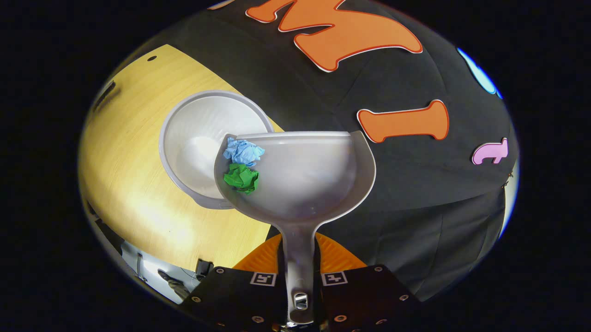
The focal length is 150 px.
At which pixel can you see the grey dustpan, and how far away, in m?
(304, 180), 0.167 m

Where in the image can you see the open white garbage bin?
(202,134)

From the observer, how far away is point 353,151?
17.7cm

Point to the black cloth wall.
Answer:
(415,193)

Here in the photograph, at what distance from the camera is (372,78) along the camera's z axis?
0.303 meters

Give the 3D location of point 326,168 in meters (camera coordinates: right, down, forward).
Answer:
(0.035, -0.001, 0.171)

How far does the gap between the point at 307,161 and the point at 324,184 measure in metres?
0.036

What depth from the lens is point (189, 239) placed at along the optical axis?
279mm

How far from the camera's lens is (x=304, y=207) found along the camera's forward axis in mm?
155

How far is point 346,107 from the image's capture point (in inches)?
16.47

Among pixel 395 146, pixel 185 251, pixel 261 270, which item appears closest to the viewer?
pixel 261 270

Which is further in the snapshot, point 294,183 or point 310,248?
point 294,183

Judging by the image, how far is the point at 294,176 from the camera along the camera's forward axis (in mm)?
168

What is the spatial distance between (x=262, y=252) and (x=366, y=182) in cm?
12.7

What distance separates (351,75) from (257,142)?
366mm

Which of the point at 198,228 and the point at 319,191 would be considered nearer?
the point at 319,191

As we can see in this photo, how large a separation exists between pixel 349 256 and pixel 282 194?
10.1 centimetres

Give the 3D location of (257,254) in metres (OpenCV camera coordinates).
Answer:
(-0.028, 0.071, 0.090)

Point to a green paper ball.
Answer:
(241, 177)

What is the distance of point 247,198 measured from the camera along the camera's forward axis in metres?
0.159

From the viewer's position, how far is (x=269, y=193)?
16.1 cm

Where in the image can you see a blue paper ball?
(243, 151)
